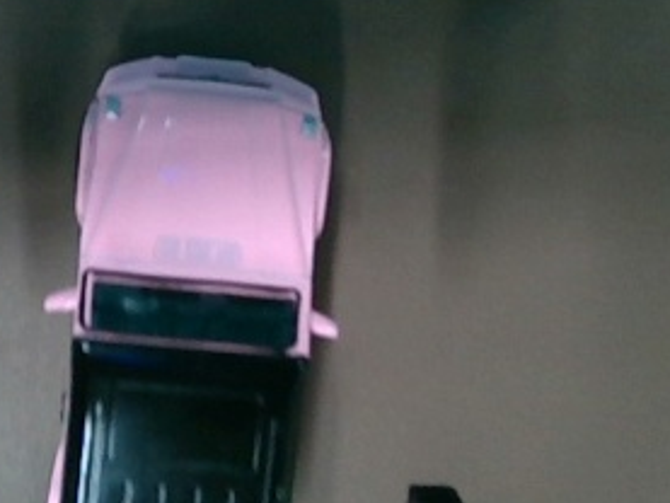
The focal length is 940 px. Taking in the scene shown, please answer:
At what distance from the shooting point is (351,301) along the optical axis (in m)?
0.233

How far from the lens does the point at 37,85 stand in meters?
0.211

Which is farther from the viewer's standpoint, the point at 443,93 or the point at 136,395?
the point at 443,93

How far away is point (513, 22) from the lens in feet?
0.740

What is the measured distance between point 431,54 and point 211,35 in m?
0.052

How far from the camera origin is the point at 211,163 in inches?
7.40

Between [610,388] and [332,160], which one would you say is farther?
[610,388]

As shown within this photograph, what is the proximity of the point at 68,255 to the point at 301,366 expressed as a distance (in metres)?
0.068

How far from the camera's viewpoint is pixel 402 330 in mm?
237

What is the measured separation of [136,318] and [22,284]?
52mm

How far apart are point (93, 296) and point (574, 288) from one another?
0.122 metres

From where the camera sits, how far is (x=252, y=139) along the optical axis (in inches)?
7.46

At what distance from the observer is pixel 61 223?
218mm

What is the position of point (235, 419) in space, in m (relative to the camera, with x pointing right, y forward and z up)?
(-0.020, 0.188, -0.033)

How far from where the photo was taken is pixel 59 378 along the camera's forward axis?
0.226m

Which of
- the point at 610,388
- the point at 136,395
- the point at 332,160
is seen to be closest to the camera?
the point at 136,395

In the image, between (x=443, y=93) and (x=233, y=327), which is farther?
(x=443, y=93)

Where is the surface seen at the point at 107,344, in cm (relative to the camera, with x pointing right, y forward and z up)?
(-4.5, 18.2, -1.8)

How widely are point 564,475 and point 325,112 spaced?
11.1 centimetres

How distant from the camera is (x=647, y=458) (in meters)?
0.255

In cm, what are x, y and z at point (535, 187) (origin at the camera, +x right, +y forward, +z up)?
(4.8, 23.5, 1.6)

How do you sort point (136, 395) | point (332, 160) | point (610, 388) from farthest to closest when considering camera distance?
point (610, 388), point (332, 160), point (136, 395)
